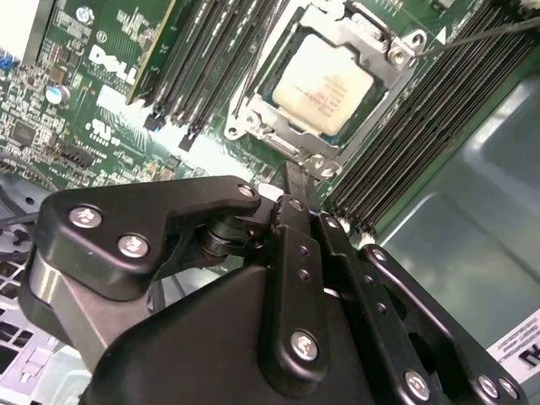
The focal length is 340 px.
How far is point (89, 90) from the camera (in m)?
0.185
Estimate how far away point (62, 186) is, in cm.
21.1
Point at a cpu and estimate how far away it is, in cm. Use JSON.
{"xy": [325, 82], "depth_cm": 17.7}
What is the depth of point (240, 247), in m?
0.113
